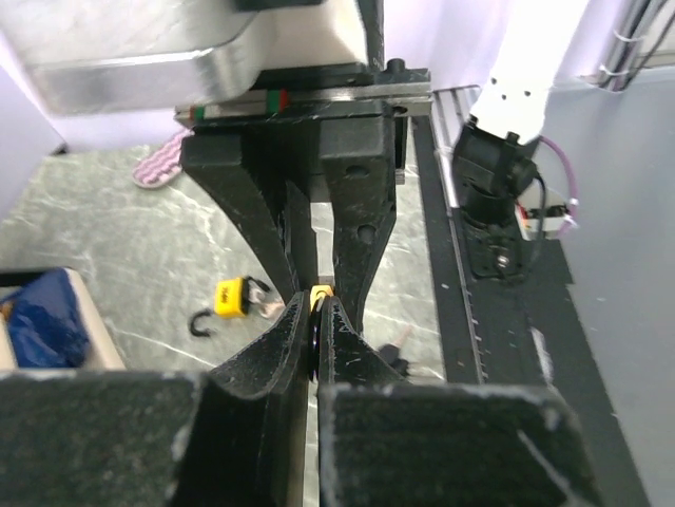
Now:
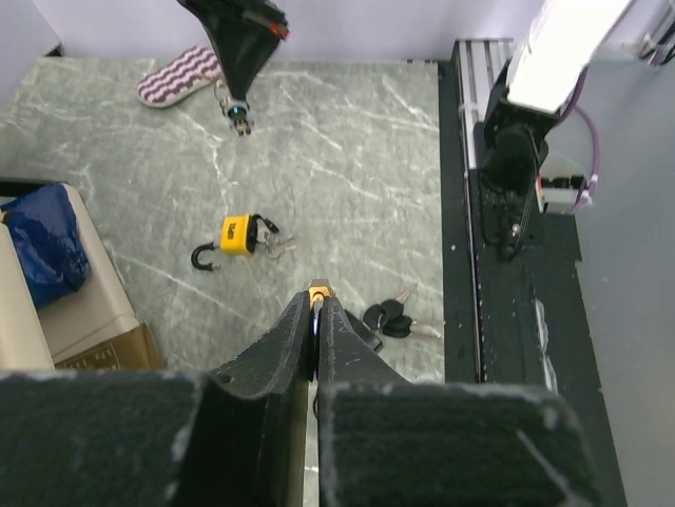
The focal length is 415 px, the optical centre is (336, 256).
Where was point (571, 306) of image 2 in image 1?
[570, 331]
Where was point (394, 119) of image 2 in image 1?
hidden
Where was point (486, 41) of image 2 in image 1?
[453, 89]
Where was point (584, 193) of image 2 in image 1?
[566, 217]
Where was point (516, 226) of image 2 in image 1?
[503, 257]
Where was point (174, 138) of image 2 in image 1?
[169, 214]
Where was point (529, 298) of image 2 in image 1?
[526, 328]
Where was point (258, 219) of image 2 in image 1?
[250, 280]
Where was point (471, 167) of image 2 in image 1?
[453, 206]
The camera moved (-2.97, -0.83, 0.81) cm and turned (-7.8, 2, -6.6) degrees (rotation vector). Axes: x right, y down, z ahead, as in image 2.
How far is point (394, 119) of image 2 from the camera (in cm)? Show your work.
Same point in image 1: hidden, so can't triangulate
Estimated depth ~ 60.9 cm
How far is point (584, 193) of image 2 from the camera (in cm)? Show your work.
Same point in image 1: (566, 217)
Lens distortion: small
With the camera's turn undone = (566, 217) rotated by (7.8, -2, 6.6) degrees = (557, 186)
Parallax in x = 557 - 584 = -27 px
Pixels from centre = 557 - 336 = 221 px
Depth = (focal length * move right - pixels from centre * move ahead) / parallax = (415 * (-2.97) - 221 * 0.81) / (-27) = (-1232.55 - 179.01) / (-27) = -1411.56 / (-27) = 52.3 cm
